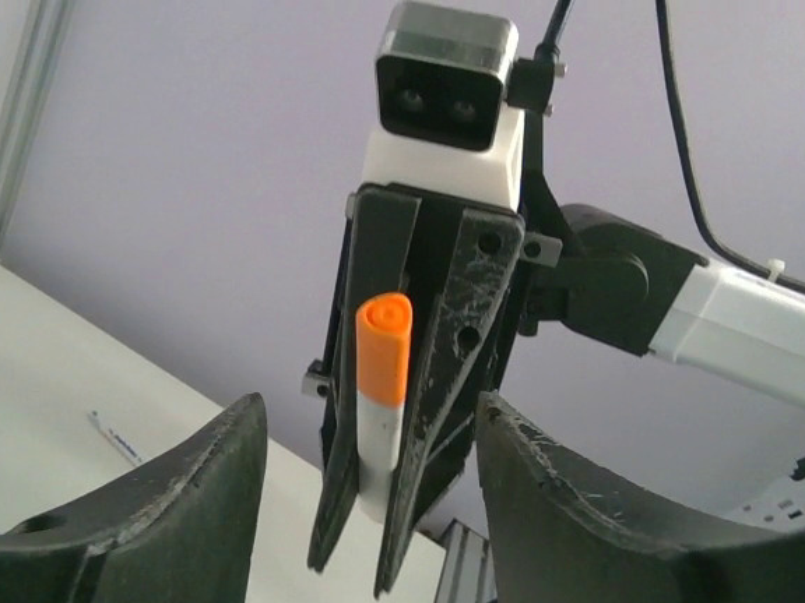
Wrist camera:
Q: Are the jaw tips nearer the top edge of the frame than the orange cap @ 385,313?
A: No.
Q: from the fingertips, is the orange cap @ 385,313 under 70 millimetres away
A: Yes.
